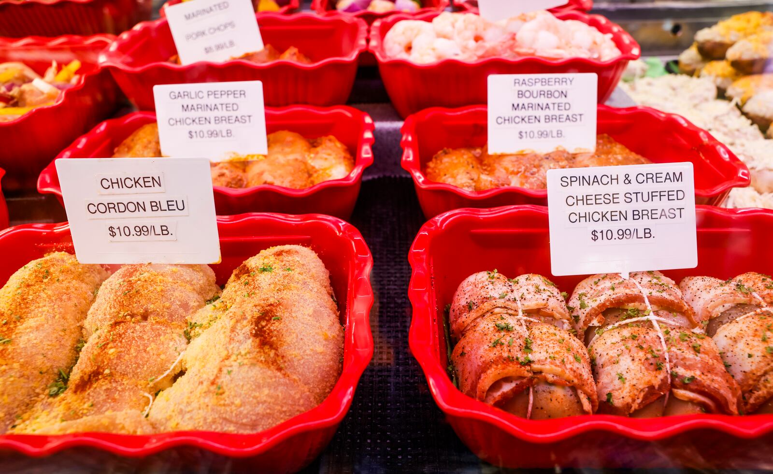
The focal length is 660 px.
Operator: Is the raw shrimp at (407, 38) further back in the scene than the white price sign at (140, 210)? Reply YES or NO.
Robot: YES
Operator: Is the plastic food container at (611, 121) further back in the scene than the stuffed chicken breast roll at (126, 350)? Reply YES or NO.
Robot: YES
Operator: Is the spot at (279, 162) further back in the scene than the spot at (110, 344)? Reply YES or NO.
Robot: YES
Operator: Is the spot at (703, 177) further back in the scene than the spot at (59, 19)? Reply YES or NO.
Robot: NO
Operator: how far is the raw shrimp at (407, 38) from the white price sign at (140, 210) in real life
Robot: 25.0 centimetres
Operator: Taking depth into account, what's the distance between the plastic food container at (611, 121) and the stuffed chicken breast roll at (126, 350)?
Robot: 35.4 centimetres
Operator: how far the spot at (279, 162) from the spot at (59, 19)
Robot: 26.6 centimetres
